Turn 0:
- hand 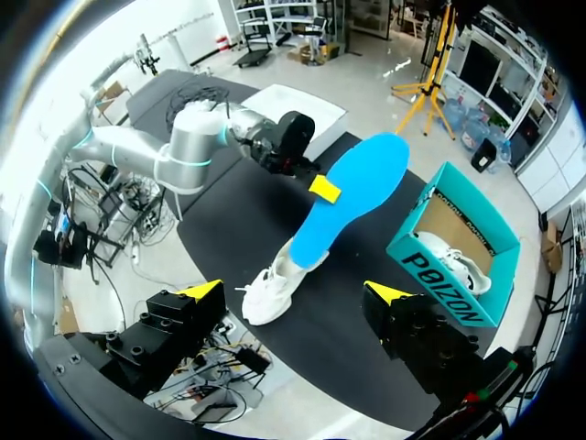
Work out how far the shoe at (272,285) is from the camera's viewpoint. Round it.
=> It's roughly 39 cm from the lens.
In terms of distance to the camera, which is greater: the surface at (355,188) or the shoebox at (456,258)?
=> The shoebox at (456,258) is the more distant one.
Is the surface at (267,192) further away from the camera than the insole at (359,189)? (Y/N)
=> Y.
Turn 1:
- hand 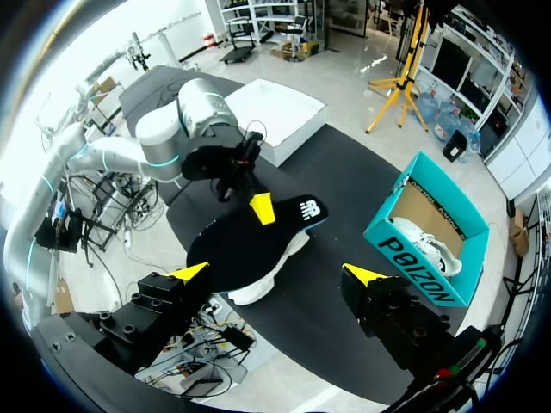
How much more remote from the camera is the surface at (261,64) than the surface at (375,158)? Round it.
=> I'd say 188 cm.
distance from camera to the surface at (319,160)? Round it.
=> Approximately 60 cm.
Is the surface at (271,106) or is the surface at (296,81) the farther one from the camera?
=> The surface at (296,81).
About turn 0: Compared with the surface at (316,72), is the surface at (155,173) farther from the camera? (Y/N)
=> N.
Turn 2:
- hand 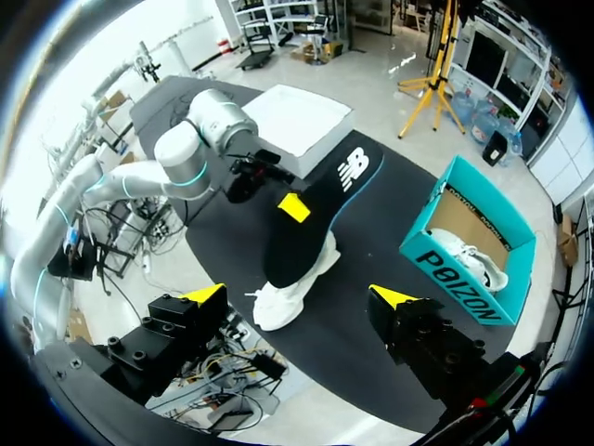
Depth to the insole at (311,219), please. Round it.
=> It's roughly 27 cm from the lens.
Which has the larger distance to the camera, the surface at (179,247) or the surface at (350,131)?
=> I'd go with the surface at (179,247).
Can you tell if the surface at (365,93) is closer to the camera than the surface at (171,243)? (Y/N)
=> N.
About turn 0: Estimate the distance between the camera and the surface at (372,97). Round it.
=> About 190 cm from the camera.
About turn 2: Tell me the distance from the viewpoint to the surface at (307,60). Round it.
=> The camera is 238 cm from the surface at (307,60).
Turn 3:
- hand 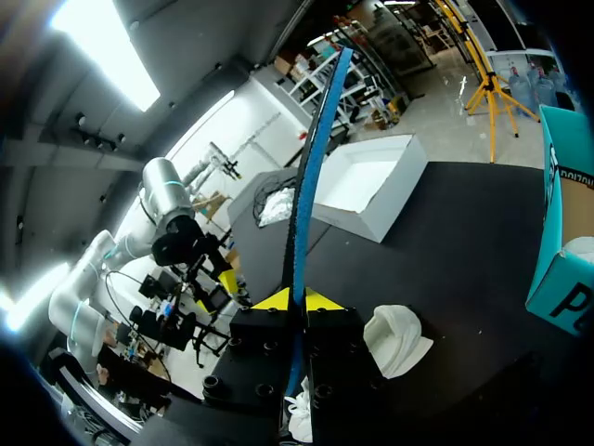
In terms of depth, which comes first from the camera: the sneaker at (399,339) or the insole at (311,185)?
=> That's the insole.
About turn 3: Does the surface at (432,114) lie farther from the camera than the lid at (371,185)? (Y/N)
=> Y.
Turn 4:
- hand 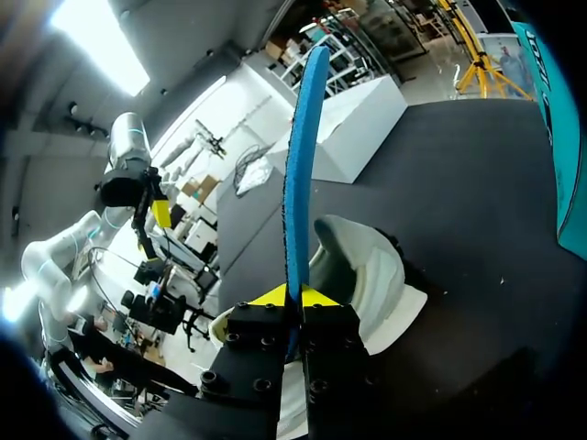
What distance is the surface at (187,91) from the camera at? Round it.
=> Looks like 341 cm.
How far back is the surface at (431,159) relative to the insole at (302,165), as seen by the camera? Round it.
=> About 15 cm further away.
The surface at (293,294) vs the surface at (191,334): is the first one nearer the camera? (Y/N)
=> Y.
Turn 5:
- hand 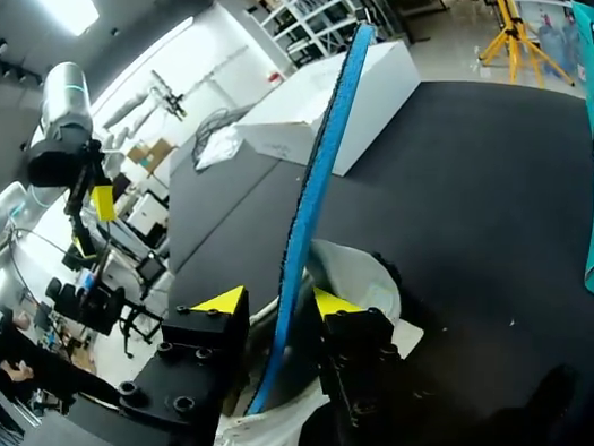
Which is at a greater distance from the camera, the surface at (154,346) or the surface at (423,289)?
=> the surface at (154,346)
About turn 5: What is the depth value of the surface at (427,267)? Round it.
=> Somewhere near 20 cm.
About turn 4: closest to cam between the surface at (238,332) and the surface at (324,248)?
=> The surface at (238,332) is closer.
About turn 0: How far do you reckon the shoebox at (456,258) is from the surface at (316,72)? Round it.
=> roughly 291 cm
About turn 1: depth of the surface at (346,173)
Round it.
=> The camera is 57 cm from the surface at (346,173).
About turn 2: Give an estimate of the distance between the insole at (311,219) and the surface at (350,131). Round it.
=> Best guess: 52 cm.
